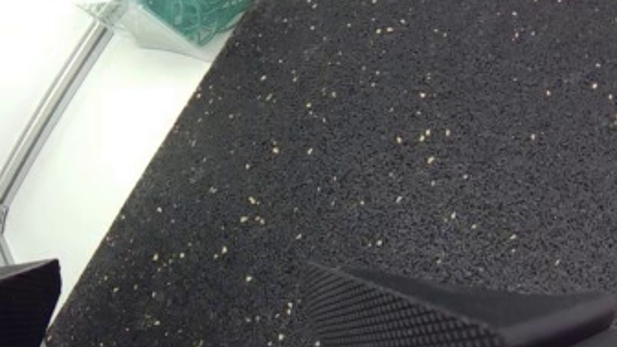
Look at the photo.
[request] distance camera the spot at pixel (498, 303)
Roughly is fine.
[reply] Approx. 6 cm
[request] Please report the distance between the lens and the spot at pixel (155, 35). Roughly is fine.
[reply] Approx. 50 cm
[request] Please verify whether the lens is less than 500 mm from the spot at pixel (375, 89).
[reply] Yep
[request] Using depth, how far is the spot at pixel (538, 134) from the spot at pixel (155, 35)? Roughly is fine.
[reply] Approx. 46 cm
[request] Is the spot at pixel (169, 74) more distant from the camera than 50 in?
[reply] Nope
